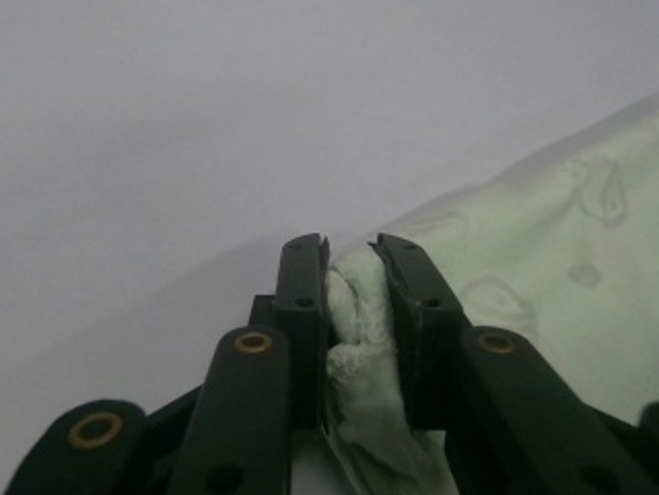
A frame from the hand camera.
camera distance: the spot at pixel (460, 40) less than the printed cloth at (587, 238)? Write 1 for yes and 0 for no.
0
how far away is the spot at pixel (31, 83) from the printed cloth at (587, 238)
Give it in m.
My estimate is 0.159 m.
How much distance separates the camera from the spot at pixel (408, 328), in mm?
Close to 75 mm.
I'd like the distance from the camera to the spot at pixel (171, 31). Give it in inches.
5.8 in.
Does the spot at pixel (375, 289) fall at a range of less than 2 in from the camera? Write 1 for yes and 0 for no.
0
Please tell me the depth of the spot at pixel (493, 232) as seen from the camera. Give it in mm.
About 104 mm.
